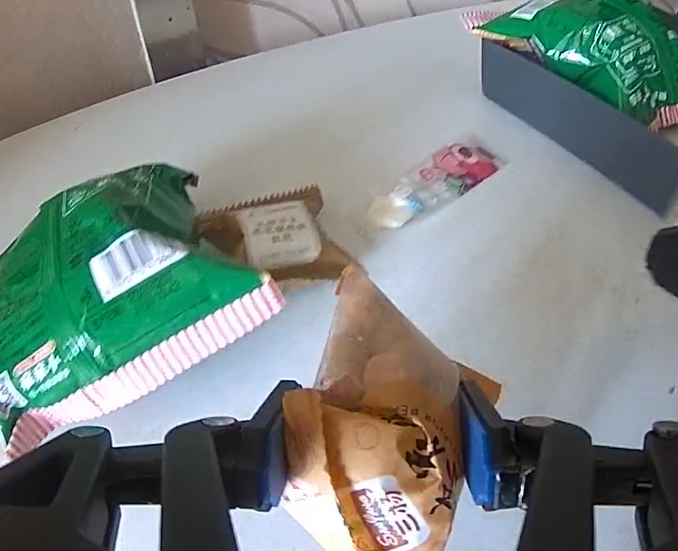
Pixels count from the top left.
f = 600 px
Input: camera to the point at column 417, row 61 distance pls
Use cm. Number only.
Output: 41.5
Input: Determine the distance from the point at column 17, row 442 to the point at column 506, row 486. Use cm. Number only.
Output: 16.4
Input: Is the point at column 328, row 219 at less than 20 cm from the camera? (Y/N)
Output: N
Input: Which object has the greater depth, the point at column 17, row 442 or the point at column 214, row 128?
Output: point at column 214, row 128
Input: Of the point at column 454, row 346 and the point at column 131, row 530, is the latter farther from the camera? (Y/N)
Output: N
